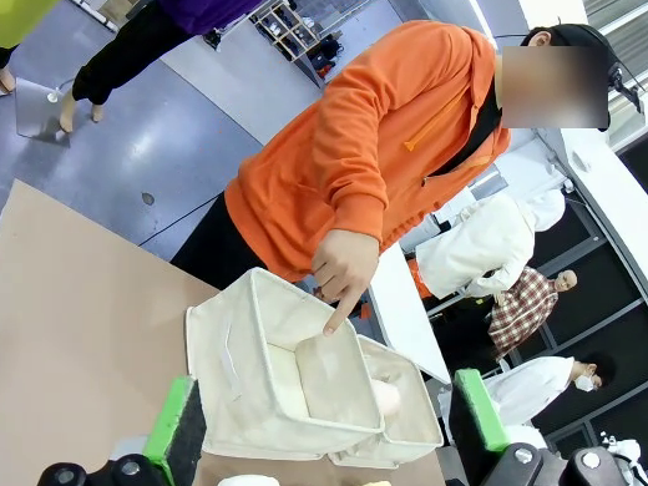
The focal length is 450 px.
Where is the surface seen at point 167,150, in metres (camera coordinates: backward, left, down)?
(-2.373, 0.866, -0.521)

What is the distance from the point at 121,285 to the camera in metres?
0.559

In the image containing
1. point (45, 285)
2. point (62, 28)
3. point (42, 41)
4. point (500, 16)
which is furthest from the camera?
point (500, 16)

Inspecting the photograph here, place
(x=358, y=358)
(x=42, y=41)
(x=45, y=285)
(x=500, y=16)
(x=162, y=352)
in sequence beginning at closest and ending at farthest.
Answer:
(x=45, y=285)
(x=162, y=352)
(x=358, y=358)
(x=42, y=41)
(x=500, y=16)

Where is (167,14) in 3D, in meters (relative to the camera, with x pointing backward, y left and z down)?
(-1.370, 0.540, -0.800)

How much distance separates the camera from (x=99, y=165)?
1.813 metres

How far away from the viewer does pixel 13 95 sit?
149.9 cm

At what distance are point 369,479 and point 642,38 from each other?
15.371 feet

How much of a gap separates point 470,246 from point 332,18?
319.0 centimetres

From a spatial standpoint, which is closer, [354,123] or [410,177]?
[354,123]

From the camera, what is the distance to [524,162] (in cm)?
388.2

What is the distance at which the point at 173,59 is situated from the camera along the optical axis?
2.871 metres

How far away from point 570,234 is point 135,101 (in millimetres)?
4282

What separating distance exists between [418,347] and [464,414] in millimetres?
1492

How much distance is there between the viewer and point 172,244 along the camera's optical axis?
2.001 metres

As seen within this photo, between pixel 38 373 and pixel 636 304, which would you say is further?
pixel 636 304

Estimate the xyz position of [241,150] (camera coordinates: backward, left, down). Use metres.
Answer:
(-3.257, 0.611, -0.689)

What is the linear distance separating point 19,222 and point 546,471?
564 millimetres

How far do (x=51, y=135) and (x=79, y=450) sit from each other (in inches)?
65.76

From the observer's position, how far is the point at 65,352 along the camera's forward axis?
428mm

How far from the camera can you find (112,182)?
1849 mm

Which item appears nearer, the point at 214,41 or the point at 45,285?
the point at 45,285

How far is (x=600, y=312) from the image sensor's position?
3902mm
